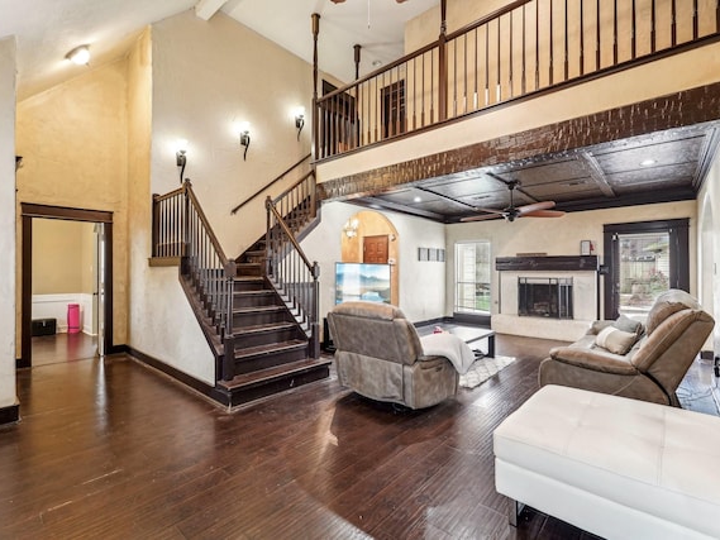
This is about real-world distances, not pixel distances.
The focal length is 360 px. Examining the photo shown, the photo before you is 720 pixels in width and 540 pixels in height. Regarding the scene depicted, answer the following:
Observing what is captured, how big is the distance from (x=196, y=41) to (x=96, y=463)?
582 cm

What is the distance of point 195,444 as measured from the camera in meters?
2.88

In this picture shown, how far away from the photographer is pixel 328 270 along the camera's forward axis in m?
6.40

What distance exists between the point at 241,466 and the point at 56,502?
3.39 feet

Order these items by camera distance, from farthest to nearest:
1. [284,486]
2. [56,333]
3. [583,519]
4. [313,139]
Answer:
[56,333] → [313,139] → [284,486] → [583,519]

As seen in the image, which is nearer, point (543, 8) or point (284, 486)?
point (284, 486)

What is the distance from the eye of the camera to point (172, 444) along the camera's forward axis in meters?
2.88

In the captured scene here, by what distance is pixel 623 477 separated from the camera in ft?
4.95

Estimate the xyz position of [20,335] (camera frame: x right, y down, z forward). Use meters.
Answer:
(-4.67, 0.91, 5.05)

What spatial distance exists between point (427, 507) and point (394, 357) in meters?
1.42

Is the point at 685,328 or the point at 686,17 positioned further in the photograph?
the point at 686,17

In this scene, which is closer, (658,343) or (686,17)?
(658,343)

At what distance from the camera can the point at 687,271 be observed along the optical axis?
5.84 metres

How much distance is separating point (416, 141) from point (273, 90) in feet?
11.5

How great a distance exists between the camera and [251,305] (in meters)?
4.76

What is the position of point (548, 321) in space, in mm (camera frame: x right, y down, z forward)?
(3732, 1024, 7031)

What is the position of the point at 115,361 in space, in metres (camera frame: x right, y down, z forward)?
(-3.65, 1.36, 5.47)

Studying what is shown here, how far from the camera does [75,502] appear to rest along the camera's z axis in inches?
85.2

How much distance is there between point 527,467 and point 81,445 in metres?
3.22

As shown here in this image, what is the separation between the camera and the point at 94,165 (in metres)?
5.71

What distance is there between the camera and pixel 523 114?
3.58 m

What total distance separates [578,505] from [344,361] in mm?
2466

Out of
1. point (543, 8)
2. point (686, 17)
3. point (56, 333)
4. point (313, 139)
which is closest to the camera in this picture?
point (686, 17)
